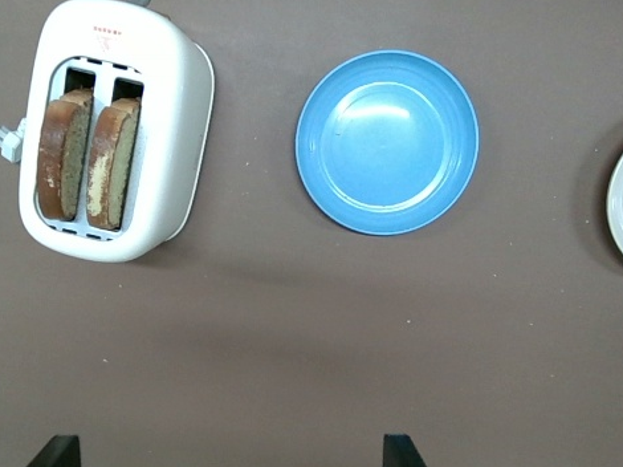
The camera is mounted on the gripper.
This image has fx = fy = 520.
Operator: Estimate how far the slice at x=65, y=120 lies from the plate at x=389, y=129 in the physical scene.
Robot: 34.7 cm
Operator: Which one's further back, the plate at x=389, y=129 or the slice at x=65, y=120?
Robot: the plate
Operator: Edge to edge, how wide is the plate at x=389, y=129?
Robot: 19.7 cm
